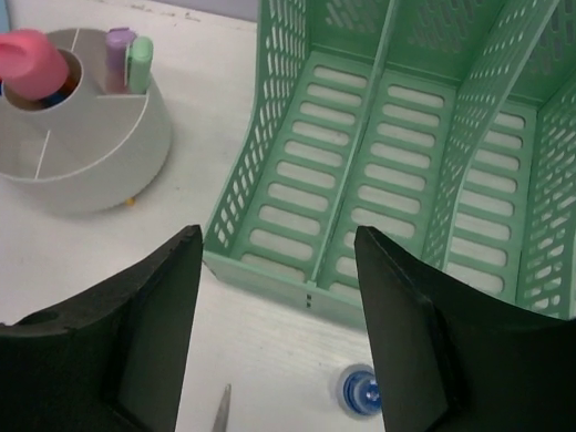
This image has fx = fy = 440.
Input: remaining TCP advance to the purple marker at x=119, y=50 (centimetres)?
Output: 20.5 centimetres.
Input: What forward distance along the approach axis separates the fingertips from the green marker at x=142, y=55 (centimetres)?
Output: 18.4 centimetres.
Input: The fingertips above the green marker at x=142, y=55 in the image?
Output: No.
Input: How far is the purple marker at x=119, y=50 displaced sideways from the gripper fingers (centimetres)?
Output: 12.1 centimetres left.
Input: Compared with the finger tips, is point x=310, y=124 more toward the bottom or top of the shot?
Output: Top.
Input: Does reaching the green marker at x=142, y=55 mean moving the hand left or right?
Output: Left.
